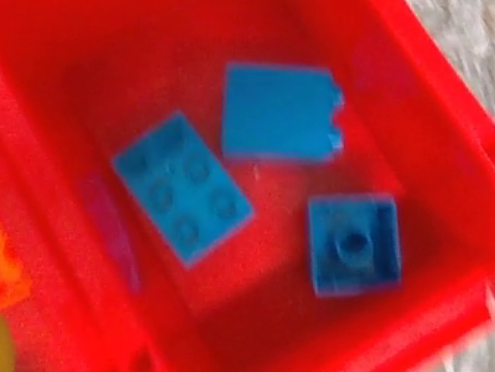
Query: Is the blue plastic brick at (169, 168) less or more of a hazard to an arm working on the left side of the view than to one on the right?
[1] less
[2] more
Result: [2] more
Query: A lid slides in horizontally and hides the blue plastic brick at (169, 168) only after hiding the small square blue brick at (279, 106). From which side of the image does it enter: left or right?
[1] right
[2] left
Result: [1] right
